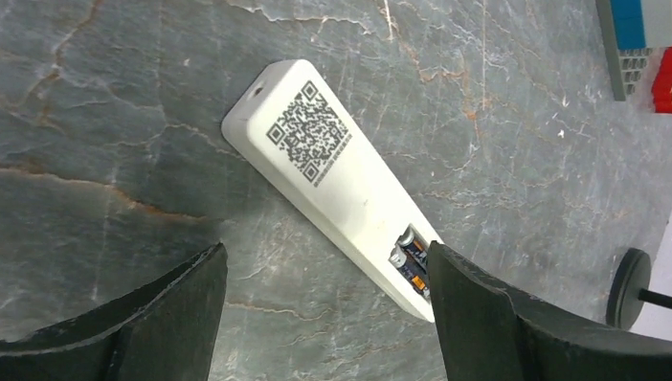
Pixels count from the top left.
Comparing the surface at (177, 367) and the surface at (322, 189), the smaller distance from the camera belongs to the surface at (177, 367).
Weighing the surface at (37, 187) against the surface at (654, 295) for camera distance, the nearer is the surface at (37, 187).
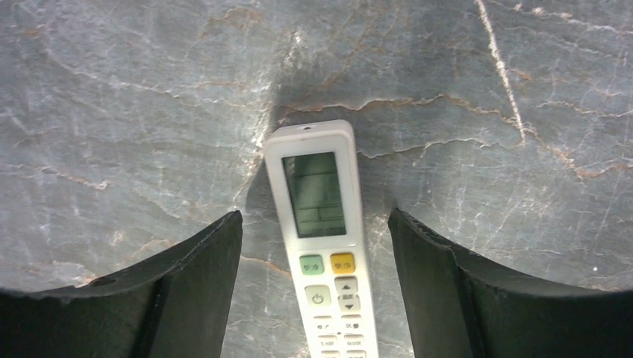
Weighing the surface at (438, 105) against the surface at (211, 208) for camera distance, the nearer is the surface at (438, 105).
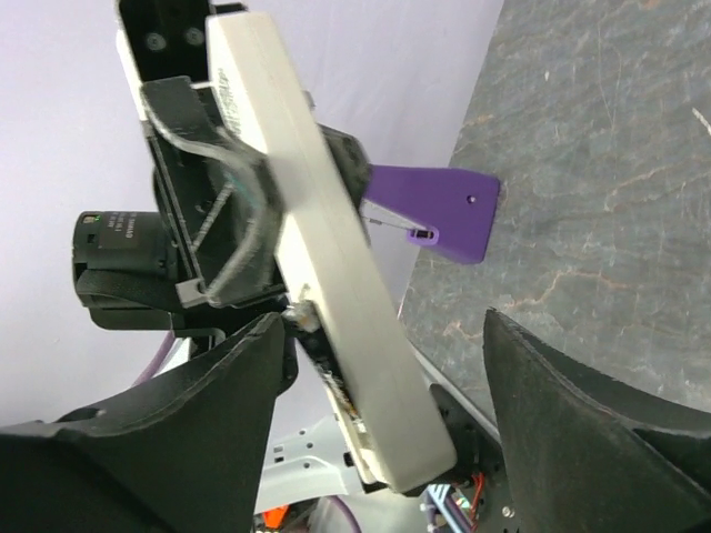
Weighing the surface at (463, 432) against the surface at (381, 83) for camera distance, the nearer is the surface at (463, 432).
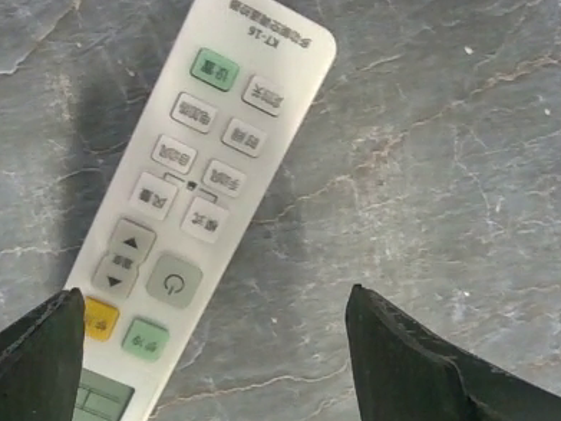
Weighing the surface at (174, 197) against the surface at (10, 401) for camera distance, the nearer is the surface at (10, 401).
